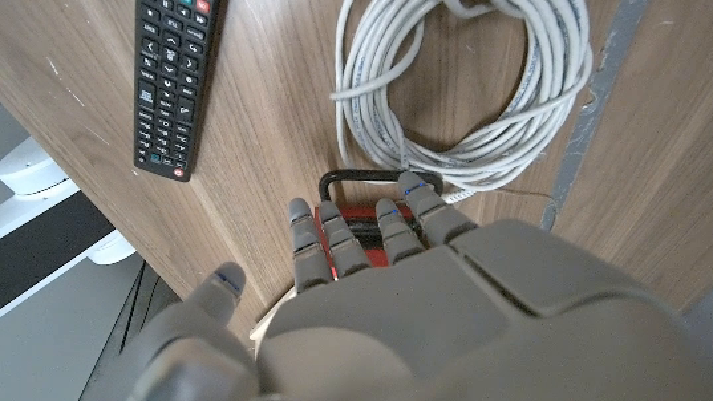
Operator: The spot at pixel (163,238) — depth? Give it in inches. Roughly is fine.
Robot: 12
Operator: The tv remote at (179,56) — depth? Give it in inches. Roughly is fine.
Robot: 7
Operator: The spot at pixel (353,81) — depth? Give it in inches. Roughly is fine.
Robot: 8
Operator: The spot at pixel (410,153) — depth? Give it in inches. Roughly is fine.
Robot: 10
